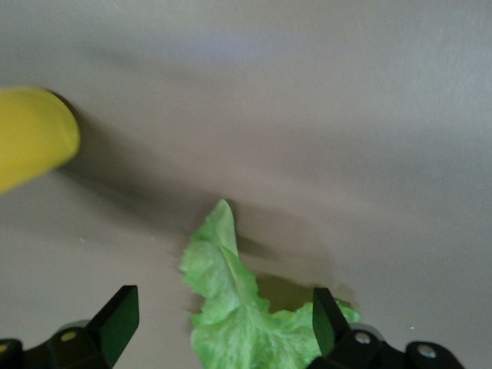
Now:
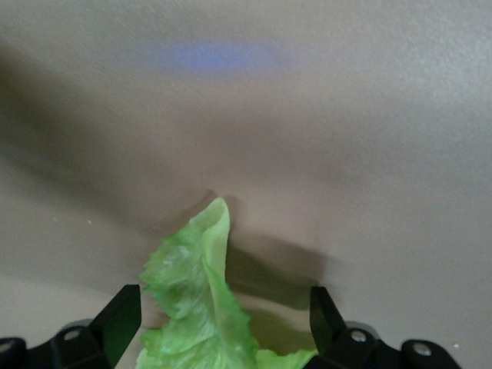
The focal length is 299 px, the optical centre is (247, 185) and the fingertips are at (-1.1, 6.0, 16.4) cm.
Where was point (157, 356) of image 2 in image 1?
[202, 328]
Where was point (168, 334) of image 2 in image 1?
[206, 309]
